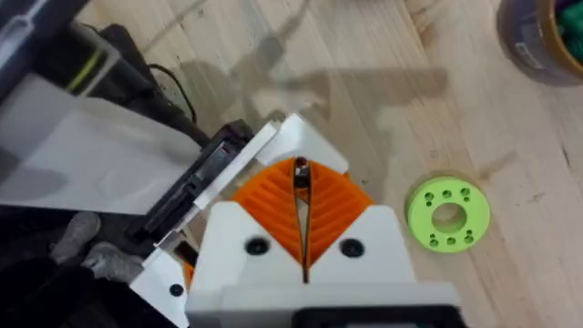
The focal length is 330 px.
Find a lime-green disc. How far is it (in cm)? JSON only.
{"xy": [448, 235], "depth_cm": 37.8}
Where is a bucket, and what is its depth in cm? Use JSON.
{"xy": [531, 39], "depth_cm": 28.7}
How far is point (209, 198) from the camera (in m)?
0.211
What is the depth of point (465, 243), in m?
0.380
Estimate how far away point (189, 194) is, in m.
0.215
